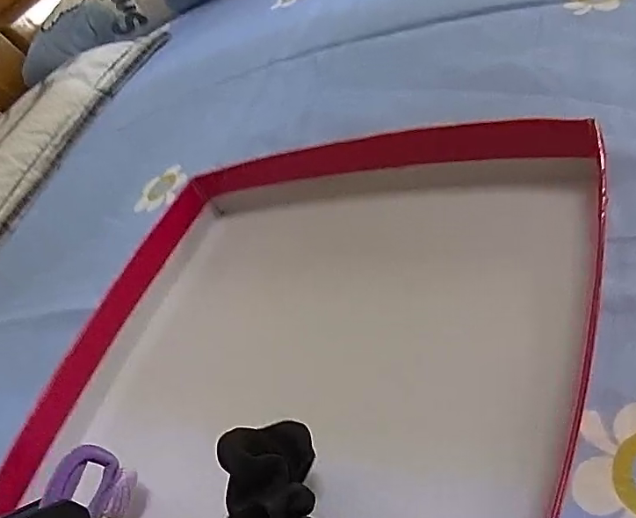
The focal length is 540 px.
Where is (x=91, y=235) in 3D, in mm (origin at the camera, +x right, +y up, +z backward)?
(-168, 24, -385)

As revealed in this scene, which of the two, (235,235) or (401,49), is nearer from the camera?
(235,235)

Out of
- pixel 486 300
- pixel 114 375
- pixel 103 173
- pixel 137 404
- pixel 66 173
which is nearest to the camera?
pixel 486 300

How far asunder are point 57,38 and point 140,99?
40.2 centimetres

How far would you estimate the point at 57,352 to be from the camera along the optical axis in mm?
294

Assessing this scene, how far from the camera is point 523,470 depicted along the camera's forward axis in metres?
0.13

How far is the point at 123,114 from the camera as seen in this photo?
0.57 metres

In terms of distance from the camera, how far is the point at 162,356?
0.24 m

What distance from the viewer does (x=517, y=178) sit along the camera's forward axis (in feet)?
0.68

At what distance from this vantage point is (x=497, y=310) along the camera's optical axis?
0.17 m

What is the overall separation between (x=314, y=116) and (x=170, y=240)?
118 mm

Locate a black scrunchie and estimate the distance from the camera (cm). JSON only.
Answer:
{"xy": [271, 475], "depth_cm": 13.2}

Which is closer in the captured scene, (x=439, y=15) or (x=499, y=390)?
(x=499, y=390)

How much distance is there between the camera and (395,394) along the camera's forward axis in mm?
167

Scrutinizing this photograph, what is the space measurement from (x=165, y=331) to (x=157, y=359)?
17mm

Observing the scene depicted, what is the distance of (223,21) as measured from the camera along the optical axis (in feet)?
2.06

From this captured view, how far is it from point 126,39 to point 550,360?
2.828 feet

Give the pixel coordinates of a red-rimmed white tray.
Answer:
(587, 290)

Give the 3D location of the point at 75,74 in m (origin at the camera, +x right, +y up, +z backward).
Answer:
(-0.321, 0.273, -0.668)
